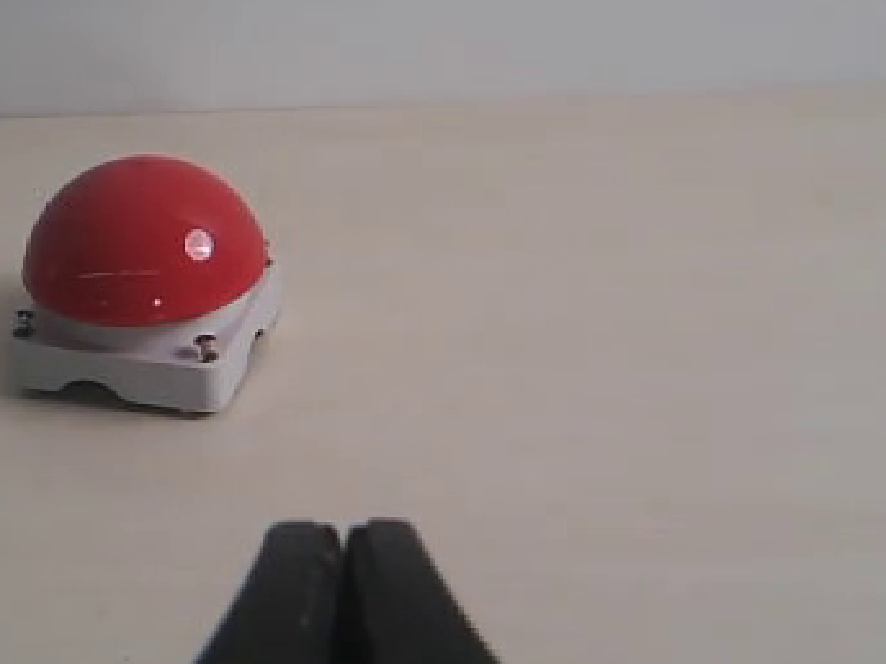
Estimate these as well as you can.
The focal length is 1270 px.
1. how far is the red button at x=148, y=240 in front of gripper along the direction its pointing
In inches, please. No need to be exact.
13 in
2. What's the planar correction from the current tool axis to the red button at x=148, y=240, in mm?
Left 63 mm, then down 74 mm
